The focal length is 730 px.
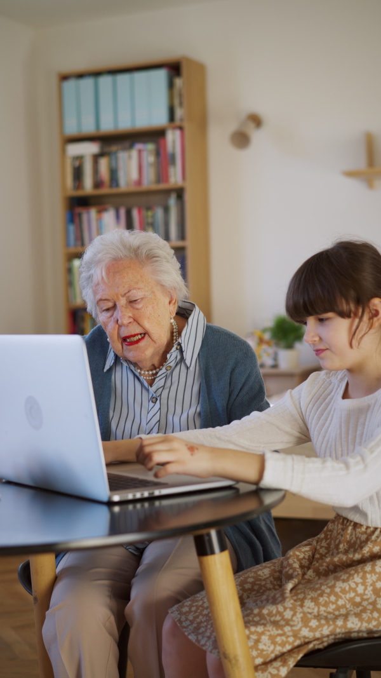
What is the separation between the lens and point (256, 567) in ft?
4.32

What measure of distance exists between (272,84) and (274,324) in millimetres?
1509

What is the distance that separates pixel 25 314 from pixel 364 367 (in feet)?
12.4

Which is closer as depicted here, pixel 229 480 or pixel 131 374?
pixel 229 480

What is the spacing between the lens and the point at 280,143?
448 cm

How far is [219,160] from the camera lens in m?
4.64

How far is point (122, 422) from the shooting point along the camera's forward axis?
1719 mm

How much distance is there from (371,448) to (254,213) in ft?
11.8

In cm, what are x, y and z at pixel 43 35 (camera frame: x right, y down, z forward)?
(-100, -206, 493)

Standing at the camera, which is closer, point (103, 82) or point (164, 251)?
point (164, 251)

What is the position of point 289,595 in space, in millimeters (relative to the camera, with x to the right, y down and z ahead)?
(154, 398, 1127)

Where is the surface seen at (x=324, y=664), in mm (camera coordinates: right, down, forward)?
(204, 493, 1100)

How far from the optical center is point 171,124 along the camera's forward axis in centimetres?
438

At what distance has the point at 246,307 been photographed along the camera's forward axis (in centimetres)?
466

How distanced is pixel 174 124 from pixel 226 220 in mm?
690

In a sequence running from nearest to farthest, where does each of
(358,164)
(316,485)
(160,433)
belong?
(316,485) < (160,433) < (358,164)

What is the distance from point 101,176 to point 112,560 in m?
3.48

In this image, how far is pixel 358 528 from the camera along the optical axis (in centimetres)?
125

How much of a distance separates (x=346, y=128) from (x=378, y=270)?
10.8 ft

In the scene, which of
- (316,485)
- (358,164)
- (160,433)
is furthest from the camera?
(358,164)

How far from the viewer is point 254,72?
14.8ft

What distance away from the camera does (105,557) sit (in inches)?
57.7

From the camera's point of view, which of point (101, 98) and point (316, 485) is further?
point (101, 98)
